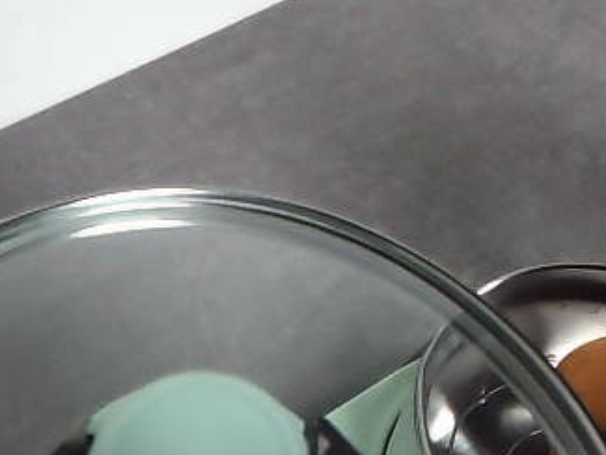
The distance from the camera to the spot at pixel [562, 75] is 662 millimeters.
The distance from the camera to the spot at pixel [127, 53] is 615 millimeters.
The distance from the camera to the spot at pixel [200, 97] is 612 millimeters.
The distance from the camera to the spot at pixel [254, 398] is 111 millimeters.
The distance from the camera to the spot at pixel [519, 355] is 169 millimeters.
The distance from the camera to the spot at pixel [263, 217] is 180 millimeters.
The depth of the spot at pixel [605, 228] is 580 millimeters.
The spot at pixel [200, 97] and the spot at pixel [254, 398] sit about 519 millimeters from each other.
